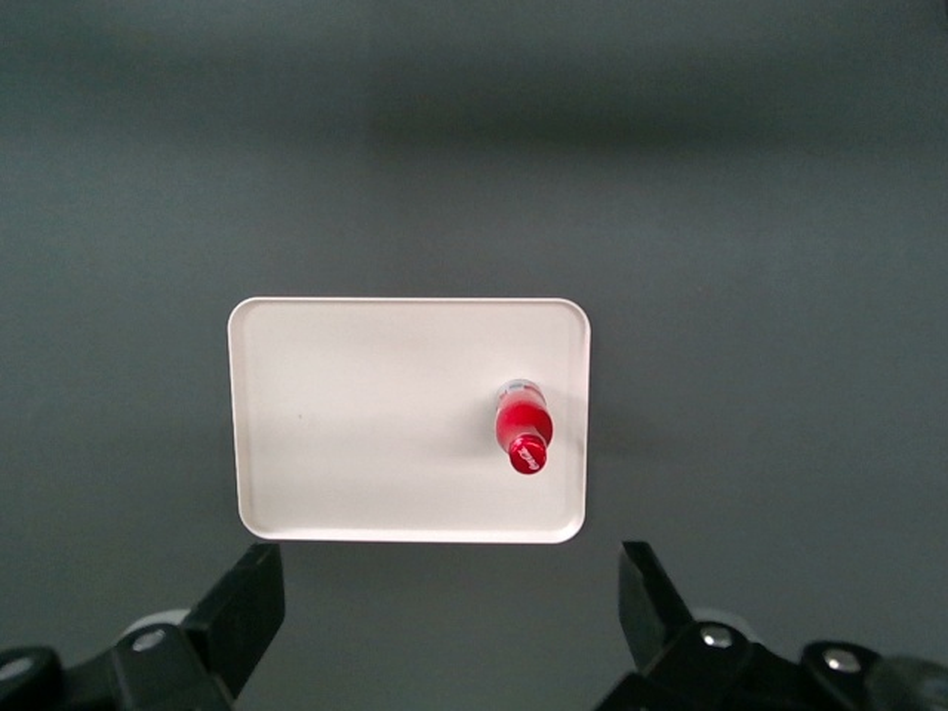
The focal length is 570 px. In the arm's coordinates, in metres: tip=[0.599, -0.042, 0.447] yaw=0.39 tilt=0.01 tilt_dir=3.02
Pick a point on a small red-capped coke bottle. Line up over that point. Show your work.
Small red-capped coke bottle: pixel (525, 425)
Going straight down, the gripper lands at: (479, 354)
Offset right in the image ≈ 0.038 m
Offset up in the image ≈ -0.038 m
Image right, in the arm's axes = (cos(yaw), sin(yaw)) = (cos(0.39), sin(0.39)) = (0.925, 0.380)
Image up, in the arm's axes = (-sin(yaw), cos(yaw)) = (-0.380, 0.925)
Move = offset right * image right + offset up * image up = 0.038 * (0.925, 0.380) + (-0.038) * (-0.380, 0.925) = (0.050, -0.021) m
Target = tip + move = (0.599, -0.042) + (0.050, -0.021) = (0.649, -0.063) m
Length of the move = sqrt(0.050^2 + (-0.021)^2) = 0.054 m
Lined up before the move (within 0.02 m)? 0.054 >= 0.02, so no
